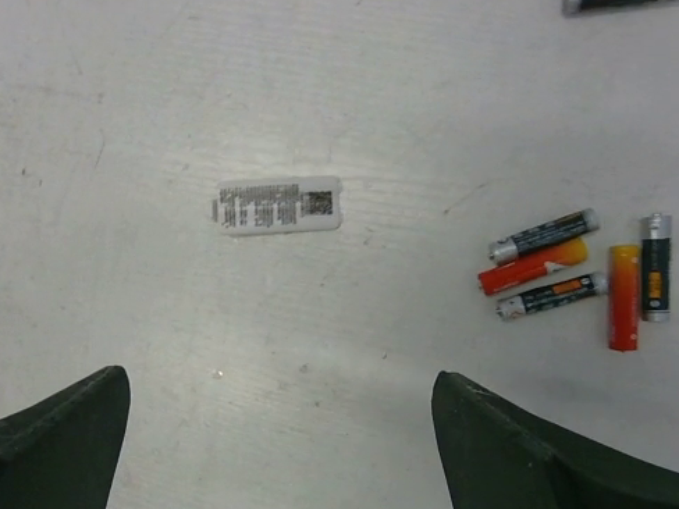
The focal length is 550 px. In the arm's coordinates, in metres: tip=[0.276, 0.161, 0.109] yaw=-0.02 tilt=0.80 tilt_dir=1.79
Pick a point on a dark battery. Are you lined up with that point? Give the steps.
Dark battery: pixel (656, 225)
Going straight down, the gripper lands at: (337, 329)
Gap right in the picture ≈ 0.128 m
Gap up in the picture ≈ 0.048 m
Picture right, in the arm's axes = (cos(yaw), sin(yaw)) = (cos(-0.02), sin(-0.02)) = (1.000, -0.020)
Picture up, in the arm's axes = (-sin(yaw), cos(yaw)) = (0.020, 1.000)
Move = gap right · picture right + gap up · picture up = 0.128 · (1.000, -0.020) + 0.048 · (0.020, 1.000) = (0.129, 0.045) m
Goal = tip + move = (0.276, 0.161) + (0.129, 0.045) = (0.405, 0.206) m
Length of the move = √(0.129² + 0.045²) = 0.137 m
Lined up (within 0.02 m)? 0.137 ≥ 0.02, so no
